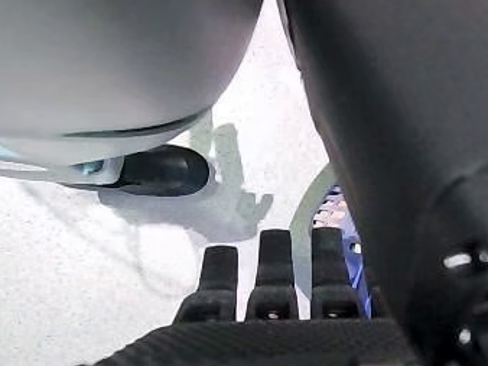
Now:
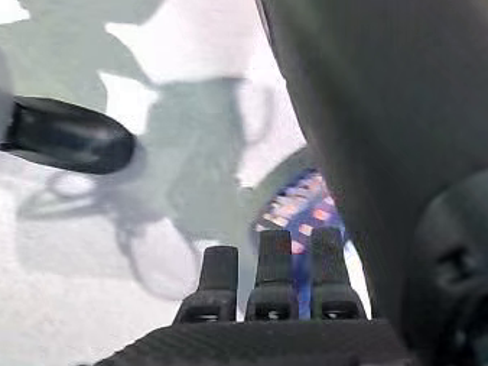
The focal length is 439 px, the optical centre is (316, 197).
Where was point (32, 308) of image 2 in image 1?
[142, 314]
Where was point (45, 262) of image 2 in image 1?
[148, 274]
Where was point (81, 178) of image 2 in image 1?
[168, 202]
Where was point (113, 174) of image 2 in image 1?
[192, 195]
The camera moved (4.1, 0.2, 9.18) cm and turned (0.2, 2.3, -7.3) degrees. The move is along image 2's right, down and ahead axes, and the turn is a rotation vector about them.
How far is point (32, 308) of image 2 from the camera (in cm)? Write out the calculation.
Same point in image 1: (142, 314)
Lens distortion: small
Corrected for the turn = (142, 314) rotated by (-0.2, -2.3, 7.3) degrees = (107, 293)
Shift in x = 107 − 32 = 75 px
Pixels from centre = 107 − 316 = -209 px
Depth = (focal length × move right − pixels from centre × move ahead) ÷ shift = (439 × 4.1 − (-209) × 9.18) ÷ 75 = (1799.9 − (-1918.62)) ÷ 75 = 3718.52 ÷ 75 = 49.6 cm
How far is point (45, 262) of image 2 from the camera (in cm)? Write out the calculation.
Same point in image 1: (148, 274)
Lens distortion: small
Corrected for the turn = (148, 274) rotated by (-0.2, -2.3, 7.3) degrees = (119, 253)
Shift in x = 119 − 45 = 74 px
Pixels from centre = 119 − 316 = -197 px
Depth = (focal length × move right − pixels from centre × move ahead) ÷ shift = (439 × 4.1 − (-197) × 9.18) ÷ 74 = (1799.9 − (-1808.46)) ÷ 74 = 3608.36 ÷ 74 = 48.8 cm
